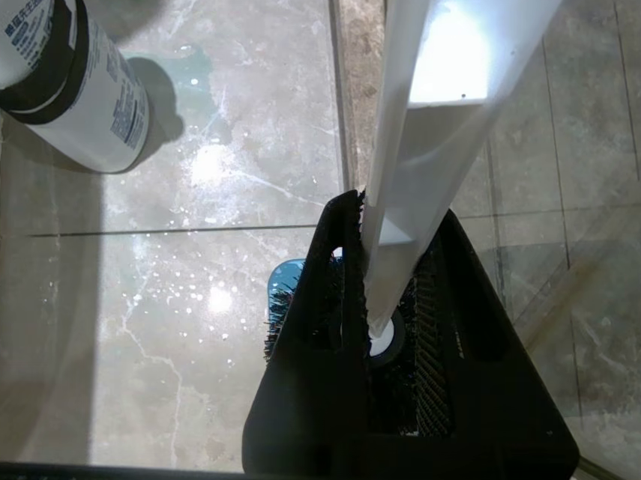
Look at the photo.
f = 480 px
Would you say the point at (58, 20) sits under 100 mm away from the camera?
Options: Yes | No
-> No
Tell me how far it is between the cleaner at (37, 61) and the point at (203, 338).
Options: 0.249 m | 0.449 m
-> 0.249 m
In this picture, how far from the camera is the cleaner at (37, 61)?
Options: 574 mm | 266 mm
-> 266 mm
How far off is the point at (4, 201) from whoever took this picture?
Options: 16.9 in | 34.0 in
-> 16.9 in
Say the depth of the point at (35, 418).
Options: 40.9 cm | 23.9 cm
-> 40.9 cm
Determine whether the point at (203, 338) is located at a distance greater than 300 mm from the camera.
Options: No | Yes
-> Yes
